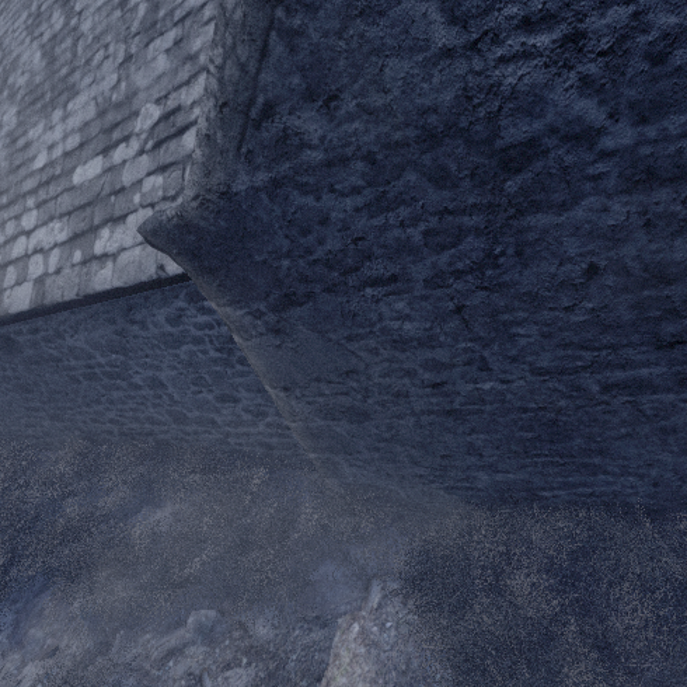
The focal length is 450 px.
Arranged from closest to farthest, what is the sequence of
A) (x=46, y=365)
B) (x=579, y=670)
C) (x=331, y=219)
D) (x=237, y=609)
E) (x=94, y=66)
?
(x=331, y=219) < (x=579, y=670) < (x=237, y=609) < (x=94, y=66) < (x=46, y=365)

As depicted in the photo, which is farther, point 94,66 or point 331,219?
point 94,66

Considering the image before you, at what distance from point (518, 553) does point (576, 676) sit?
0.78 meters

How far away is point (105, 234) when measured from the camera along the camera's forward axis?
4136mm

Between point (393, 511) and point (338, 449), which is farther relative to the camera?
point (393, 511)

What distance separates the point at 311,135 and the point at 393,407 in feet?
6.43

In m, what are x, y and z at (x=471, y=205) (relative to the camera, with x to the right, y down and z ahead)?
(0.63, -0.68, 2.26)

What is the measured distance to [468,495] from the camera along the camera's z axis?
12.4ft

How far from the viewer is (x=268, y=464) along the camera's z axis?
546cm

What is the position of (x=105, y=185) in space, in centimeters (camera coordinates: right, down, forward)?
(-231, -153, 425)

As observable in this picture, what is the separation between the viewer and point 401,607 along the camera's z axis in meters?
3.62

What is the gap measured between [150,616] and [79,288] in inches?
132

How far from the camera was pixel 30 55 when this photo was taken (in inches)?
221

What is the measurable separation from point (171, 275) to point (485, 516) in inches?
130

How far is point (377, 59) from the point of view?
1.97 meters

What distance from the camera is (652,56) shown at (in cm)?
172

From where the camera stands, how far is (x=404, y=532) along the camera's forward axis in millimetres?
3841

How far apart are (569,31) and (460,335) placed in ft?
5.06

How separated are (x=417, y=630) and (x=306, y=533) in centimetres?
140

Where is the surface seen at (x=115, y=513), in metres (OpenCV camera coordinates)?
(-3.08, 2.30, 5.92)

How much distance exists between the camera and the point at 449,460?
357 cm

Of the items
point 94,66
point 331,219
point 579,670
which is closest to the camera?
point 331,219
